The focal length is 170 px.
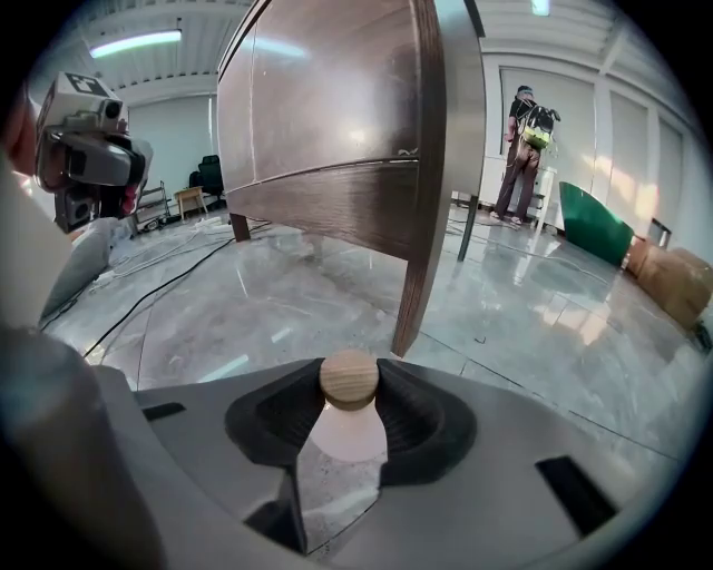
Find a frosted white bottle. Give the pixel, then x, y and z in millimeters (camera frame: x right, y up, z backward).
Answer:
(352, 432), at (-3, -156, -139)

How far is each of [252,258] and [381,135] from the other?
1.631 ft

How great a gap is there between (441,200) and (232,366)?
29.9 centimetres

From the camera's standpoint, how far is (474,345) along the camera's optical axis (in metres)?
0.221

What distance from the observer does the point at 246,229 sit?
0.627 meters

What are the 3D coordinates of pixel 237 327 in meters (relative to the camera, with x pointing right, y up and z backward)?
(-0.196, -0.077, -0.242)

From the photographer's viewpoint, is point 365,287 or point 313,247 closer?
point 365,287

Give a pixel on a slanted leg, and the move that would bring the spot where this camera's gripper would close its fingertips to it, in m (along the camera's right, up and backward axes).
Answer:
(421,267), offset (0.065, 0.065, -0.035)

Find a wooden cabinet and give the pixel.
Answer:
(334, 123)

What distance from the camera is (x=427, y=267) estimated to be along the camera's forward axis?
0.139 metres

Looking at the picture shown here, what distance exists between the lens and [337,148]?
149 mm

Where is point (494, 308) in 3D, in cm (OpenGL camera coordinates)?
(28.6, -5.7, -28.9)

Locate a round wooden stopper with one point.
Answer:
(349,380)

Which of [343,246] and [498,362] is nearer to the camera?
[498,362]

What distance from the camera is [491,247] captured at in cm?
62.1

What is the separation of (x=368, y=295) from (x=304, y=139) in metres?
0.273

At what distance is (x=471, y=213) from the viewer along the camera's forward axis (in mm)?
432

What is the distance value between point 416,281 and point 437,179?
0.087 metres

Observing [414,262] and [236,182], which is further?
[236,182]

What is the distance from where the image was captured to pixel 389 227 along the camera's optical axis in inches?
5.83

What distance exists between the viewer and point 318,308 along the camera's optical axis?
0.291 meters
